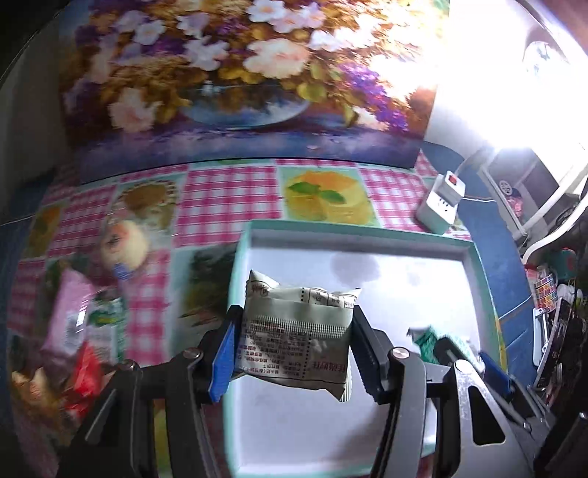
Operator: Estimate depth: pixel x=458, y=214. No need to be exact. Spell it out.
Robot: Three hundred millimetres.
Operator: Work out how far the large flower painting seen at x=239, y=74 is from the camera's viewpoint. No need to be exact. Spell it out.
Robot: Two hundred six millimetres.
Operator: Distance of the grey-white snack packet seen at x=296, y=332 from the lens? No need to be exact. Spell it out.
Robot: Ninety-nine millimetres.
Operator: how far the grey-white snack packet seen at x=296, y=332 from pixel x=365, y=399
No need to be exact. Spell it out.
Robot: One hundred thirty-three millimetres.
Operator: Check whether pixel x=320, y=134 lies at a greater depth than pixel x=259, y=329. Reply YES or NO.
Robot: YES.
